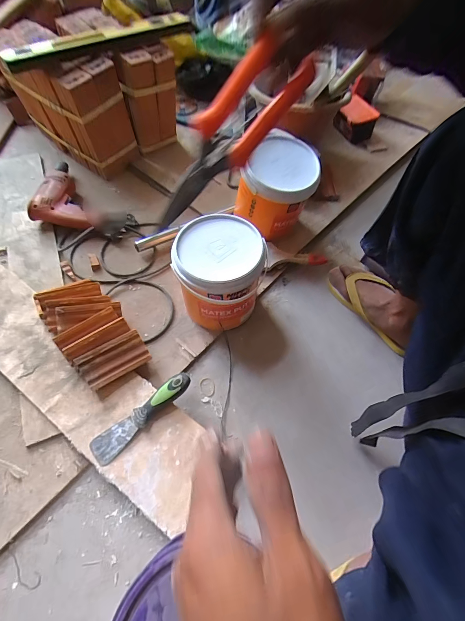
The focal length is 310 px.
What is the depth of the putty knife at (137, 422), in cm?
50.8
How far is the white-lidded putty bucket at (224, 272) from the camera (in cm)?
58.4
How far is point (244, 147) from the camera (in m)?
0.245
